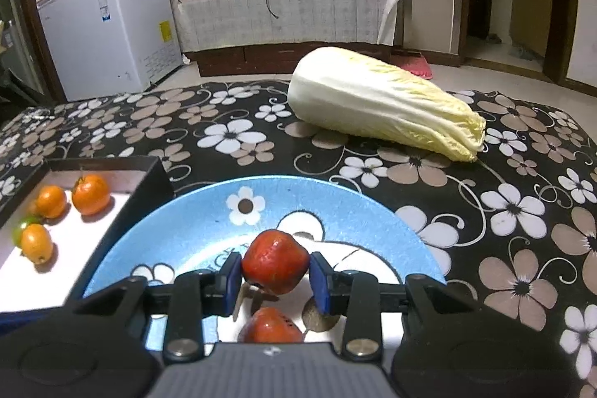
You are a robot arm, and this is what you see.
What's the red fruit's width? (in centimetres) Just the number.
Answer: 2.9
The red fruit and the covered TV bench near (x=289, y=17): which one is nearer to the camera?
Answer: red fruit
Which is closer: the white freezer, the blue plate?
Answer: blue plate
How far are the red fruit near (x=275, y=267) and the white freezer near (x=112, y=21) from each other? (in centimetres) Just the number.
Answer: 189.6
